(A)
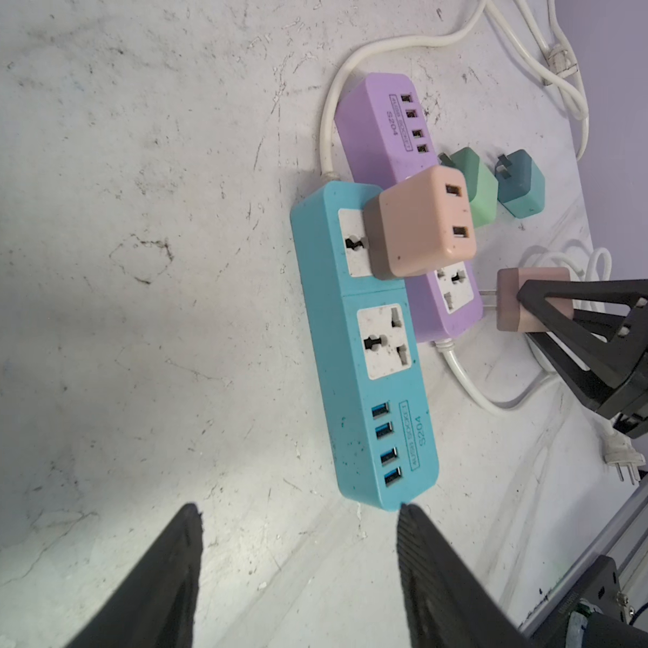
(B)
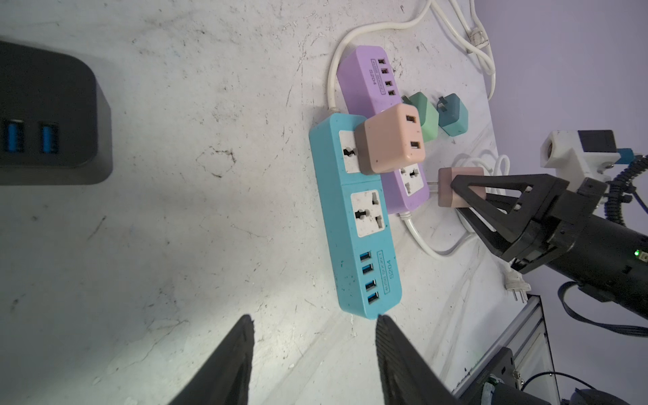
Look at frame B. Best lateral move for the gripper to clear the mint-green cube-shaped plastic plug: left.
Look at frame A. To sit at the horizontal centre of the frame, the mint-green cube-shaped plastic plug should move left.
